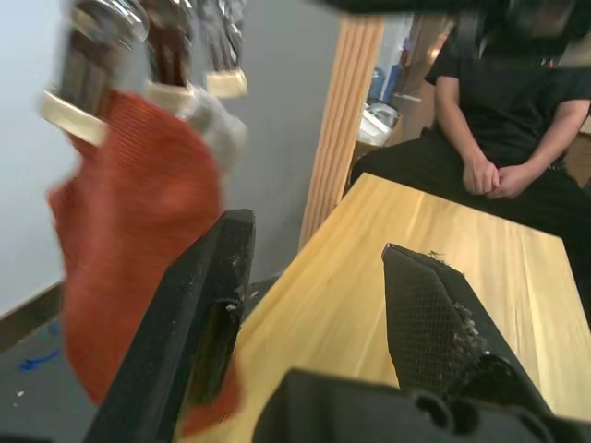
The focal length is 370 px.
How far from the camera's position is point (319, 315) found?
1.053ft

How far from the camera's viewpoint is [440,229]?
0.427 meters

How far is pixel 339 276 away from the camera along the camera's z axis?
360mm

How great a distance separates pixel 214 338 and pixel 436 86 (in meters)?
1.061

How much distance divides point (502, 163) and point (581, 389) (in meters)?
0.783

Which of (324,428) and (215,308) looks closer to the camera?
(324,428)

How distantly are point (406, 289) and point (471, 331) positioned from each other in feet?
0.076

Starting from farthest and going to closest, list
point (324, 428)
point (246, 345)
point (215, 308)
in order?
point (246, 345), point (215, 308), point (324, 428)

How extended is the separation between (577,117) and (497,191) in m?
0.298

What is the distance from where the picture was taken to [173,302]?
0.063 meters

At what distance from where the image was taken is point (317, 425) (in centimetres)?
4.4

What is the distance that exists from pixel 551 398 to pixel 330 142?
31.9 cm

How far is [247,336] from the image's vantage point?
0.311m

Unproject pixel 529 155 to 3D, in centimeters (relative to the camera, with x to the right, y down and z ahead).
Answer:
(60.1, -16.7, 91.8)

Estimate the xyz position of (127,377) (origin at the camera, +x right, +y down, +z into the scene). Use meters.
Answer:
(-0.025, 0.023, 0.053)

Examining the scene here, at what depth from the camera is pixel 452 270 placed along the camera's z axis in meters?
0.082

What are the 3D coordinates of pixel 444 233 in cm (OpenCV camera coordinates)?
(17.5, 1.4, 42.2)

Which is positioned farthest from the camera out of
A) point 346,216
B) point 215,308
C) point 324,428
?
point 346,216

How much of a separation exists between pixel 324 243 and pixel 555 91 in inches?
34.10

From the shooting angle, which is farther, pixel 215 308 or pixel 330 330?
pixel 330 330

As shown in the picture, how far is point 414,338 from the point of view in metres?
0.078

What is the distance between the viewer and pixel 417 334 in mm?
77

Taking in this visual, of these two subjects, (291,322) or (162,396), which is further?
(291,322)
